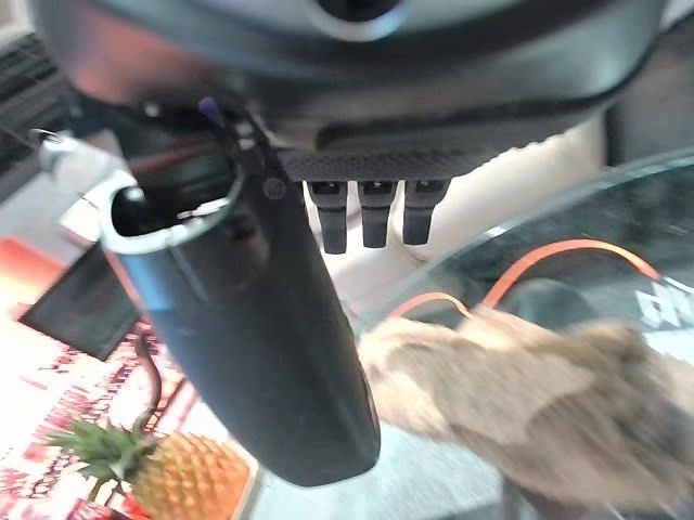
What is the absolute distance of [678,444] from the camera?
0.329 ft

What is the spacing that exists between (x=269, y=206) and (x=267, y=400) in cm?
3.9

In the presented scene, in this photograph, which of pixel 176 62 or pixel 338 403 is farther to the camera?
pixel 338 403

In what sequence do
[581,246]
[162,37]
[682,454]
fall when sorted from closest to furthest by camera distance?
[162,37]
[682,454]
[581,246]

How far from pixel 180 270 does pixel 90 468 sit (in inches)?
16.09

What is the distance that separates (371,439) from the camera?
8.6 centimetres

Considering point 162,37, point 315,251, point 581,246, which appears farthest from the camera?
point 581,246

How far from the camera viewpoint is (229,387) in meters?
0.062

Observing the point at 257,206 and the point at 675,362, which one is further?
the point at 675,362

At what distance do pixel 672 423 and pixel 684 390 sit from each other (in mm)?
15

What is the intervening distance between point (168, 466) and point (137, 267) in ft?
1.283

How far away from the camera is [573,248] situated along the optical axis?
214 mm

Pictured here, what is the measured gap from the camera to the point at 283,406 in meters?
0.067

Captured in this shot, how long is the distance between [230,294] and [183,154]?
0.90 inches

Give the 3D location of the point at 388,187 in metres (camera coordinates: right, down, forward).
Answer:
(0.016, -0.031, 0.121)

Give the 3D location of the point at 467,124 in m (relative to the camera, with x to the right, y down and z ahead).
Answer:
(0.020, -0.024, 0.053)

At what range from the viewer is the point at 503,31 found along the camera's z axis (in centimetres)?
4.0

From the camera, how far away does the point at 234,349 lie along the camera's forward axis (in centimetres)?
5.7

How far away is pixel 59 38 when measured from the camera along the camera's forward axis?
0.134 ft

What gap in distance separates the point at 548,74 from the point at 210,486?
0.428 m

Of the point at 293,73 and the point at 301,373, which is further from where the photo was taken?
the point at 301,373

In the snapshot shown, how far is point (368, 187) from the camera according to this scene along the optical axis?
12.1cm

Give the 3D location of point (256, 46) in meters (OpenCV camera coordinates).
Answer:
(-0.011, -0.028, 0.040)
